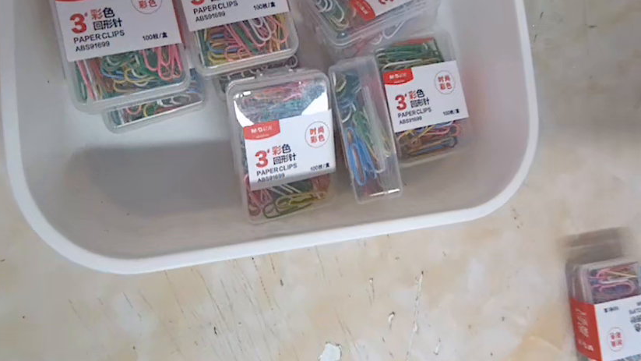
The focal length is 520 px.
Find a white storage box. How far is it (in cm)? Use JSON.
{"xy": [132, 203], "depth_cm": 26.8}
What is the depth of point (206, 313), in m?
0.28
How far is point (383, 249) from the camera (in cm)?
30.7
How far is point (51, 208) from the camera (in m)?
0.21
